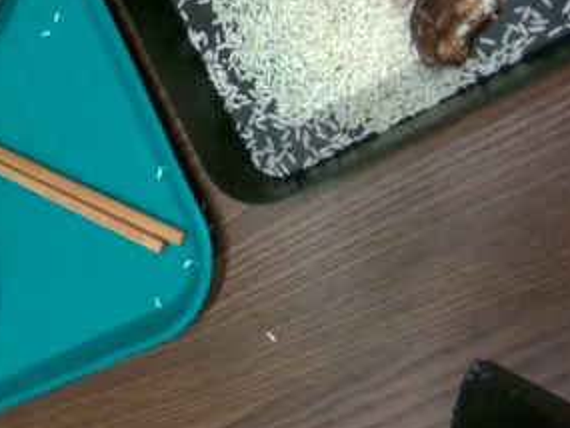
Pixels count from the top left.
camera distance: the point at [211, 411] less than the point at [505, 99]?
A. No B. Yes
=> A
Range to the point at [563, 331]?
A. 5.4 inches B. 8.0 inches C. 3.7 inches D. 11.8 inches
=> D
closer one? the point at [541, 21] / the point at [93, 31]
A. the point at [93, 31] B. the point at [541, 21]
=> B
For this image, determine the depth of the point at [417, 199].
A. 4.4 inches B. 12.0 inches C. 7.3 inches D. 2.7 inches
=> B
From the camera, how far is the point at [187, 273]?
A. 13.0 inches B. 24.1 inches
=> A
